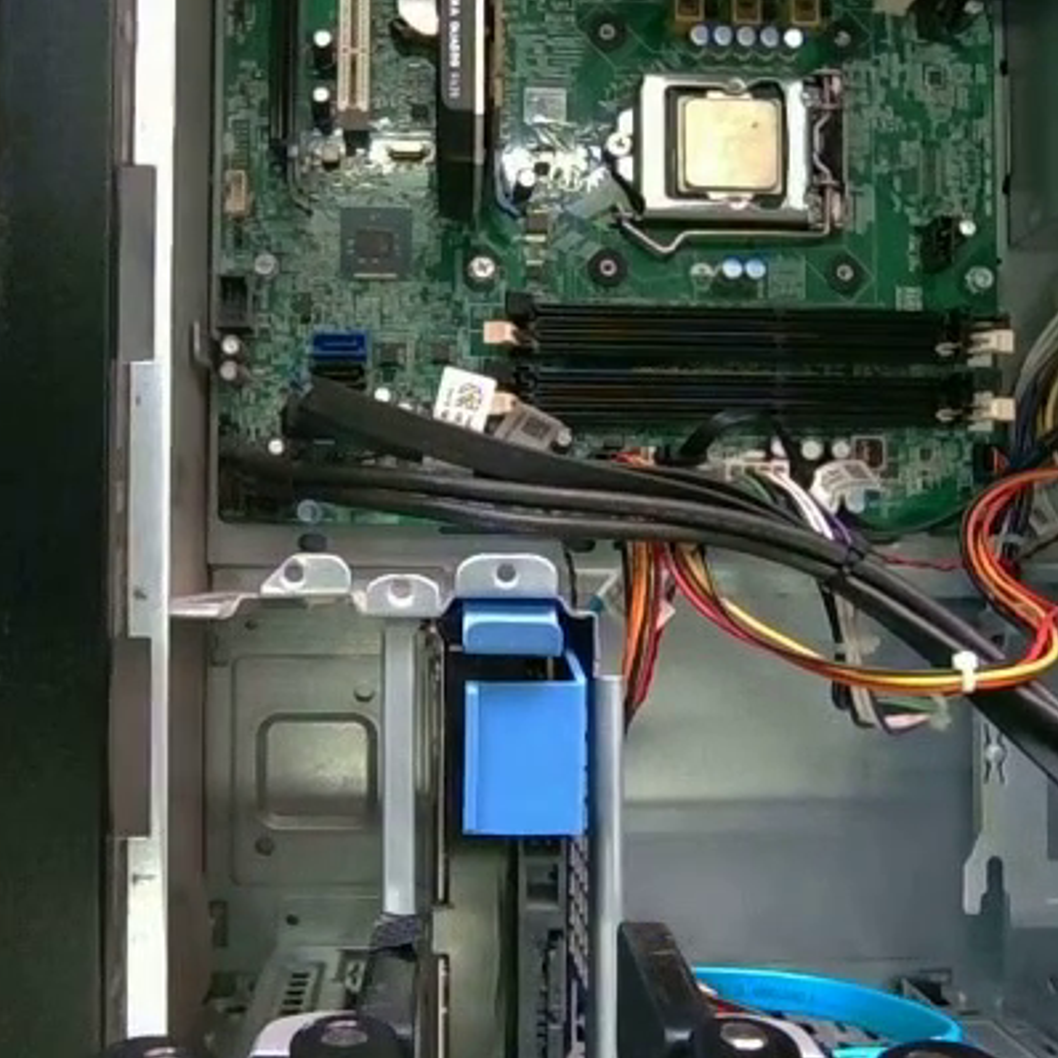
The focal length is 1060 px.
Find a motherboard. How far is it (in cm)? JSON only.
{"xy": [596, 174], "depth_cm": 32.8}
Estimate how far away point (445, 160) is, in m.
0.261
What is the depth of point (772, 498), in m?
0.293
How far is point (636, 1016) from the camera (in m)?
0.129
